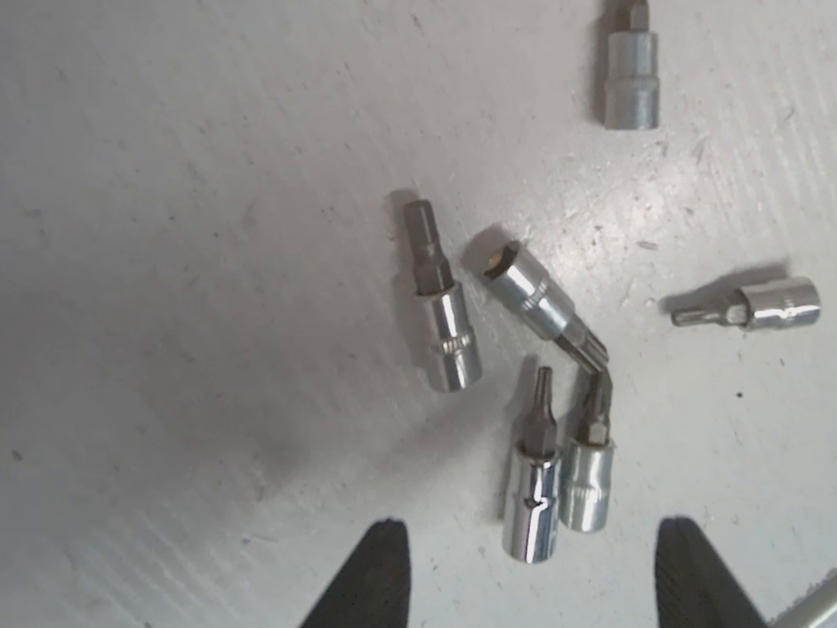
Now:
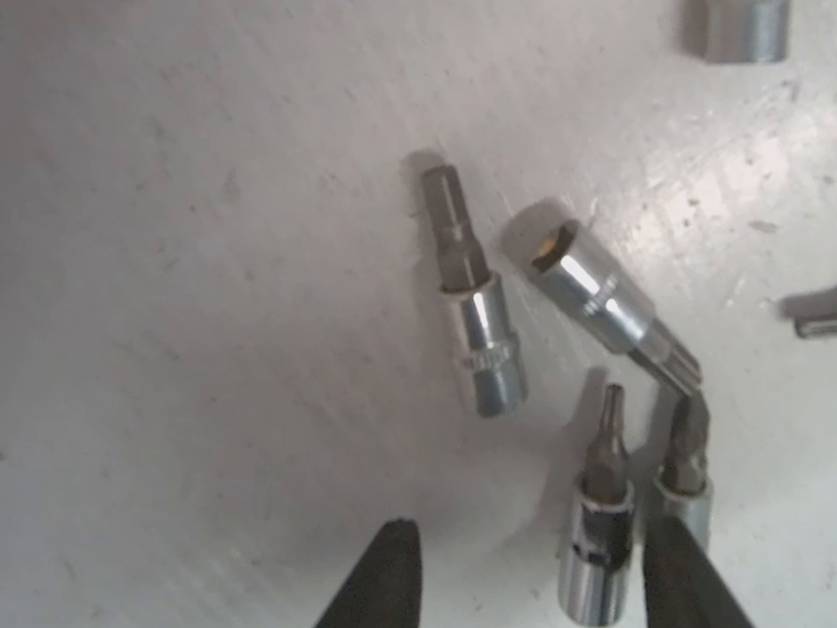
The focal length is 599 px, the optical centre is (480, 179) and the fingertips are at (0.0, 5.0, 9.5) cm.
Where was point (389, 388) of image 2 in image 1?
[368, 378]
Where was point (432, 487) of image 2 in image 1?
[400, 461]
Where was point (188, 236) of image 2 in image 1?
[210, 257]
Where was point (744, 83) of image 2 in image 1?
[630, 142]
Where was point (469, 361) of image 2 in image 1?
[438, 347]
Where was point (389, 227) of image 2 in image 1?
[373, 248]
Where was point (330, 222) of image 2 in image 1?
[327, 245]
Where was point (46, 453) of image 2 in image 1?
[62, 451]
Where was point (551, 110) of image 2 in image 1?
[497, 160]
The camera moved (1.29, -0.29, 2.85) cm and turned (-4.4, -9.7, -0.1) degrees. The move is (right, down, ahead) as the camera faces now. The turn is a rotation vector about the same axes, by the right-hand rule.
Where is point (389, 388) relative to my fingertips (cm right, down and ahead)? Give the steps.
Match in image 1: (368, 378)
Lens distortion: small
Without the rotation = (368, 378) rotated by (4.4, 9.7, 0.1) degrees = (472, 325)
Shift in x = 472 - 389 = 83 px
Pixels from centre = 472 - 480 = -8 px
Depth = (focal length * move right - pixels from centre * move ahead) / shift = (599 * 1.29 - (-8) * 2.85) / 83 = (772.71 - (-22.8)) / 83 = 795.51 / 83 = 9.6 cm
Right of the camera ≈ -1.5 cm
Down from the camera ≈ 3.1 cm
Offset = (right, down, depth) - fingertips = (-1.5, 3.1, 9.6) - (0.0, 5.0, 9.5) = (-1.5, -1.9, 0.1) cm
If I closed now, would that point be between the fingertips? maybe
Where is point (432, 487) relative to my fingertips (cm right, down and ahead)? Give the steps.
Match in image 1: (400, 461)
Lens distortion: small
Without the rotation = (400, 461) rotated by (4.4, 9.7, 0.1) degrees = (502, 405)
Shift in y = 405 - 487 = -82 px
Pixels from centre = 405 - 179 = 226 px
Depth = (focal length * move down - pixels from centre * move ahead) / shift = (599 * (-0.29) - 226 * 2.85) / (-82) = (-173.71 - 644.1) / (-82) = -817.81 / (-82) = 10.0 cm
Right of the camera ≈ -0.8 cm
Down from the camera ≈ 4.8 cm
Offset = (right, down, depth) - fingertips = (-0.8, 4.8, 10.0) - (0.0, 5.0, 9.5) = (-0.8, -0.2, 0.5) cm
If I closed now, would that point be between the fingertips? maybe
